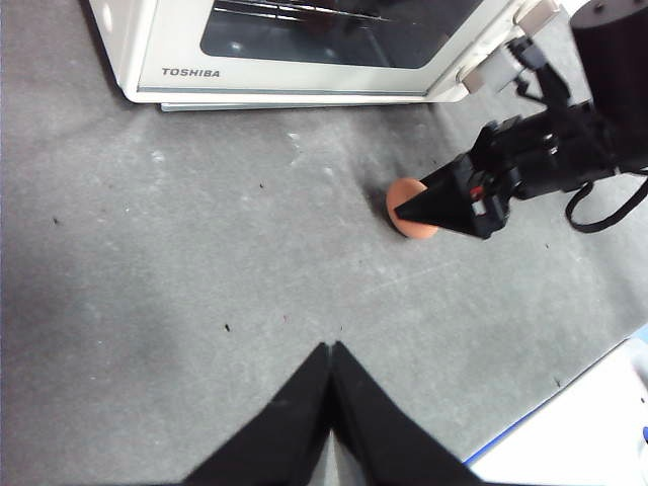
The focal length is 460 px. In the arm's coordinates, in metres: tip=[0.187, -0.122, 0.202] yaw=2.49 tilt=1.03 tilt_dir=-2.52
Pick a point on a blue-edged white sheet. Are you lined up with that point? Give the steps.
Blue-edged white sheet: at (577, 426)
Spot straight below the gripper: (191, 464)
Error right in the image ~ 0.341 m
Error up in the image ~ 0.055 m
Image right, in the arm's axes = (cos(yaw), sin(yaw)) = (cos(2.49), sin(2.49)) = (-0.795, 0.606)
Image up, in the arm's axes = (-sin(yaw), cos(yaw)) = (-0.606, -0.795)
Move = error right * image right + error up * image up = 0.341 * (-0.795, 0.606) + 0.055 * (-0.606, -0.795) = (-0.304, 0.163) m
Goal = tip + move = (0.187, -0.122) + (-0.304, 0.163) = (-0.117, 0.041) m
Length of the move = sqrt((-0.304)**2 + 0.163**2) = 0.345 m
Lined up (within 0.02 m)? 0.345 >= 0.02, so no
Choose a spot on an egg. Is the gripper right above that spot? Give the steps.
Egg: at (397, 194)
Spot straight below the gripper: (191, 464)
Error right in the image ~ 0.138 m
Error up in the image ~ 0.225 m
Image right, in the arm's axes = (cos(yaw), sin(yaw)) = (cos(2.49), sin(2.49)) = (-0.795, 0.606)
Image up, in the arm's axes = (-sin(yaw), cos(yaw)) = (-0.606, -0.795)
Move = error right * image right + error up * image up = 0.138 * (-0.795, 0.606) + 0.225 * (-0.606, -0.795) = (-0.246, -0.095) m
Goal = tip + move = (0.187, -0.122) + (-0.246, -0.095) = (-0.059, -0.217) m
Length of the move = sqrt((-0.246)**2 + (-0.095)**2) = 0.264 m
Lined up (within 0.02 m)? 0.264 >= 0.02, so no
